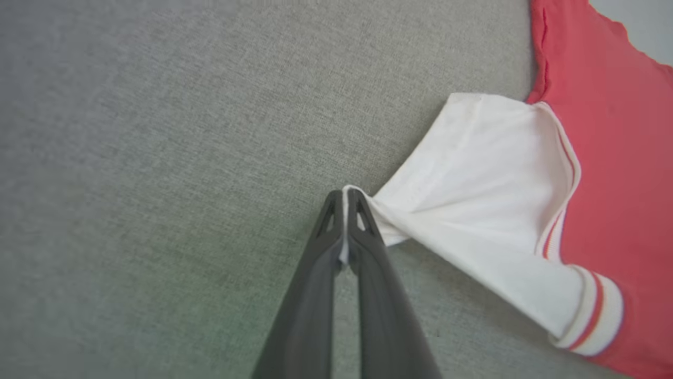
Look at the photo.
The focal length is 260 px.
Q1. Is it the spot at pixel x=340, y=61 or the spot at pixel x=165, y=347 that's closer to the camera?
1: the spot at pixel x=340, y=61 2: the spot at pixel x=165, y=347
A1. 2: the spot at pixel x=165, y=347

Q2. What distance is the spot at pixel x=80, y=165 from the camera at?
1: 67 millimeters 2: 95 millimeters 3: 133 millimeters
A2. 2: 95 millimeters

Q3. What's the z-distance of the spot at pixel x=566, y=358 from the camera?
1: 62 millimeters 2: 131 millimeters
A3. 2: 131 millimeters

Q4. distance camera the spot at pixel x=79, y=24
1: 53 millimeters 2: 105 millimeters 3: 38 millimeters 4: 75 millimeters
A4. 2: 105 millimeters

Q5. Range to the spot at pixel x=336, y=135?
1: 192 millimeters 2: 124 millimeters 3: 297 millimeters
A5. 2: 124 millimeters

